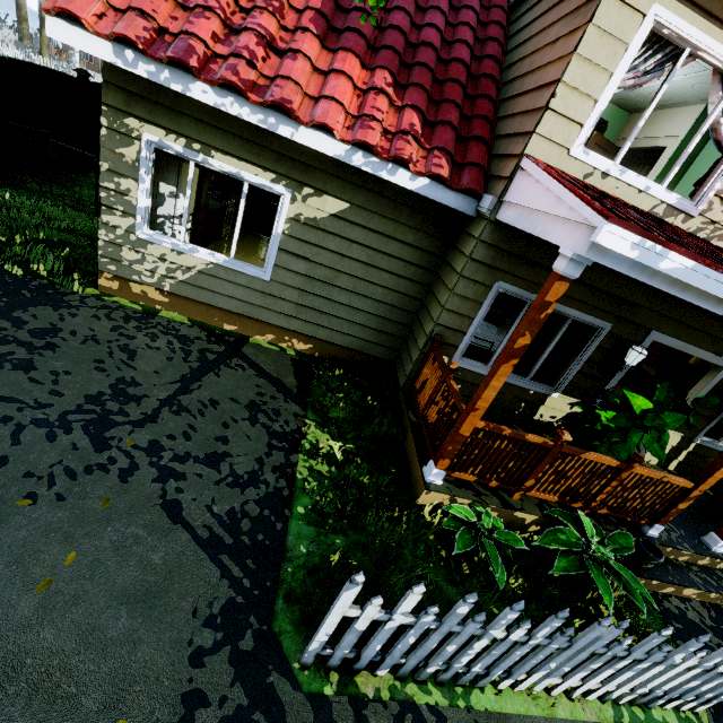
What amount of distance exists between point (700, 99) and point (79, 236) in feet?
38.0

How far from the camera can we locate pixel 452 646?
2.66m

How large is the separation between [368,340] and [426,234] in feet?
6.52

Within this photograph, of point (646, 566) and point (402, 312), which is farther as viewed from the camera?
point (402, 312)

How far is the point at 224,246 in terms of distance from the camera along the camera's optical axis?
27.8ft

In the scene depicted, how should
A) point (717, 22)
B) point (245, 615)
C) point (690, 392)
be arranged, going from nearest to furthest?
point (245, 615)
point (717, 22)
point (690, 392)

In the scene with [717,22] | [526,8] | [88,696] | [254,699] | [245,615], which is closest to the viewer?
[88,696]

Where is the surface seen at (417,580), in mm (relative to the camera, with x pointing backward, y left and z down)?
(-3615, -559, 2186)

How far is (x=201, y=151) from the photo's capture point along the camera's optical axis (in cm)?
486

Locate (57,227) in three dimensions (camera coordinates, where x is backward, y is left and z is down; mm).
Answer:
(-6898, 5810, -2555)

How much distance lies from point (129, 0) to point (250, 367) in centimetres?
446

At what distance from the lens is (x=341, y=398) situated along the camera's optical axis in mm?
5664

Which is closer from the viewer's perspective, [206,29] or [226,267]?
[206,29]

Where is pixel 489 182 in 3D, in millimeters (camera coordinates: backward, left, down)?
(-4863, -1725, -2409)

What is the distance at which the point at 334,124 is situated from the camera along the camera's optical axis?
4324 mm

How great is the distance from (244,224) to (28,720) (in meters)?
10.3

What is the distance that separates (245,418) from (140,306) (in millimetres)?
2922

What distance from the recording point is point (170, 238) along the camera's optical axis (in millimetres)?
5418

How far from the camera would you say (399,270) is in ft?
18.9

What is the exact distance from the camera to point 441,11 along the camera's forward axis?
17.9ft

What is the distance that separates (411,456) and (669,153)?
25.4 ft

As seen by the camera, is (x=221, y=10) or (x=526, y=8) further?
(x=526, y=8)

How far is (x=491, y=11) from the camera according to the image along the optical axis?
5.86 m
